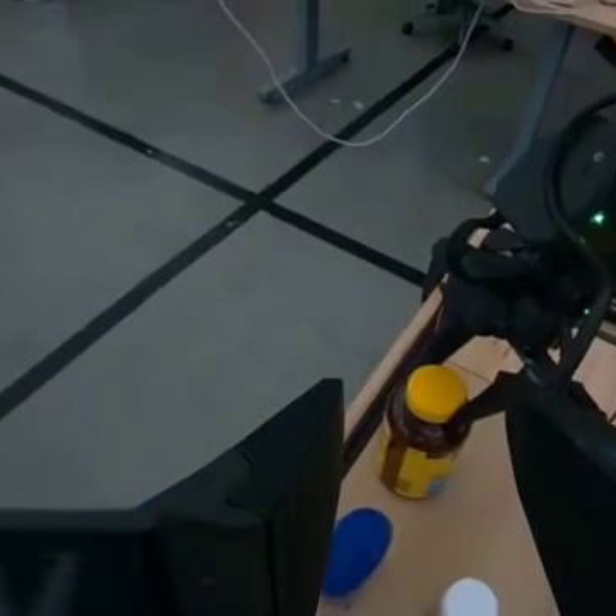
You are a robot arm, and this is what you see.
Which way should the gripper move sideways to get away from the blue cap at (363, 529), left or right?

Right

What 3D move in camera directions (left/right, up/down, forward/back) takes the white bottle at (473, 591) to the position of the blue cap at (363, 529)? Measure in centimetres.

7.8 cm to the left / 4.3 cm up / 0.5 cm forward

